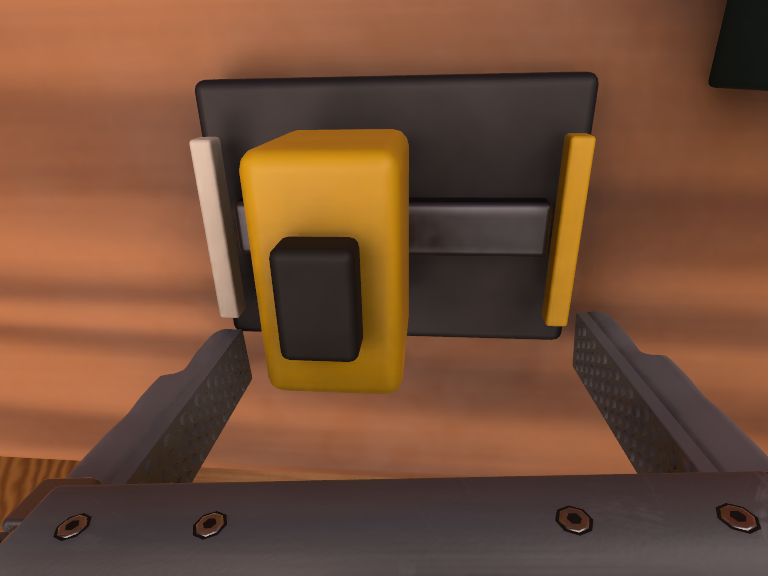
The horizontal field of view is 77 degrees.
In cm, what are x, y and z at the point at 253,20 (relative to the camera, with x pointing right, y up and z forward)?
(-3.9, 7.9, 14.2)

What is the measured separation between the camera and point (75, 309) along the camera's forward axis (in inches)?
7.49

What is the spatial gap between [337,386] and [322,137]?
0.056 m

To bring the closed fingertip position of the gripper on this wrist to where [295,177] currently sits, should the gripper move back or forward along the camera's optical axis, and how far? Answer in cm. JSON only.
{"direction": "back", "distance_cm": 7.2}

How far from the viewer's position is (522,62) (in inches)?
5.54

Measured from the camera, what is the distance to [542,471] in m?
0.203

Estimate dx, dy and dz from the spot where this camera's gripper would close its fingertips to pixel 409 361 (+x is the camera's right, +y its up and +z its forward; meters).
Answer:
(0.002, -0.009, 0.024)

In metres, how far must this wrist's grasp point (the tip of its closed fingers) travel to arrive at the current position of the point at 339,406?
0.053

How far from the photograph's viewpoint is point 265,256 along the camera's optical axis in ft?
0.321

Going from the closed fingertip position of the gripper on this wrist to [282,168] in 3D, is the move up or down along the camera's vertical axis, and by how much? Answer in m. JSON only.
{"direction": "up", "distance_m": 0.042}

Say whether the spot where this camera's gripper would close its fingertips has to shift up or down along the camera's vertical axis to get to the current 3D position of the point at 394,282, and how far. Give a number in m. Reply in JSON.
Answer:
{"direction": "up", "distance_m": 0.021}

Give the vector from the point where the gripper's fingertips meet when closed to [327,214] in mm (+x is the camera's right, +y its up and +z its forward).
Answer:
(-19, 34, -69)

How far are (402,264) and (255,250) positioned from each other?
3.0 centimetres

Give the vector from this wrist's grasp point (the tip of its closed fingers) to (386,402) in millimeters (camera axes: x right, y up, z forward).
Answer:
(-7, -27, 33)

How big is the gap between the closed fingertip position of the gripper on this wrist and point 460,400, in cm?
4.5

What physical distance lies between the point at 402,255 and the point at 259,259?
2.9cm

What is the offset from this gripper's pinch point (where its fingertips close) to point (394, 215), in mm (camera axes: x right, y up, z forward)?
(-6, 34, -69)

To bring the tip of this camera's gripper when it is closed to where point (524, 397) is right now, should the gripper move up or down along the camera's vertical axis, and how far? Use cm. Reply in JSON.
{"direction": "down", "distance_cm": 2.3}

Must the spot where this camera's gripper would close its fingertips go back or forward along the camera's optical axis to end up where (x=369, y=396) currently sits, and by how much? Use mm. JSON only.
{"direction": "forward", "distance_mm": 32}

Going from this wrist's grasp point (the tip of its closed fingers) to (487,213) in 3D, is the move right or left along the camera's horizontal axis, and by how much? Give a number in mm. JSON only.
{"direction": "right", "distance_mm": 21}
